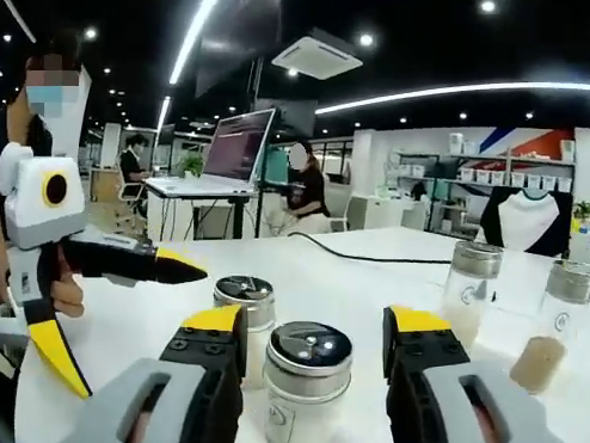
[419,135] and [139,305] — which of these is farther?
[419,135]

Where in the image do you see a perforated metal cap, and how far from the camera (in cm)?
(305,386), 10.0 cm

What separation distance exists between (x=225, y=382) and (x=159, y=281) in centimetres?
16.6

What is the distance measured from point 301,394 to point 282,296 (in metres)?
0.258

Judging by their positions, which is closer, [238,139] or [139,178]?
[238,139]

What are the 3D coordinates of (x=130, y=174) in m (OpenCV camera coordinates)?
(-2.292, -0.576, 2.924)

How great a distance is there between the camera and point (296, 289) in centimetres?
38.5

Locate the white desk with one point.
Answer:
(342, 269)

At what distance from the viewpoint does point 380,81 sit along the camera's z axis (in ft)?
12.532

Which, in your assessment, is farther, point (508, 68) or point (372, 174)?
point (372, 174)

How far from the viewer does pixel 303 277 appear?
0.438 metres

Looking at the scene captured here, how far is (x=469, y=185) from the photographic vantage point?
4.100 m

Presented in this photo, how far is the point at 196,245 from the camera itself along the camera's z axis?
21.09 inches

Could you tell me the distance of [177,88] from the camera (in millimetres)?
4694

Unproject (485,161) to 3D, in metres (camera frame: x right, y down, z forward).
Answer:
(3.730, -1.091, 3.824)

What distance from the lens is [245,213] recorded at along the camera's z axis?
7.001ft

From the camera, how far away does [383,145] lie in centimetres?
543.2

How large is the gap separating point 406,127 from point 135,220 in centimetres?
582.4

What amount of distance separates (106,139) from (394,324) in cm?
711.3
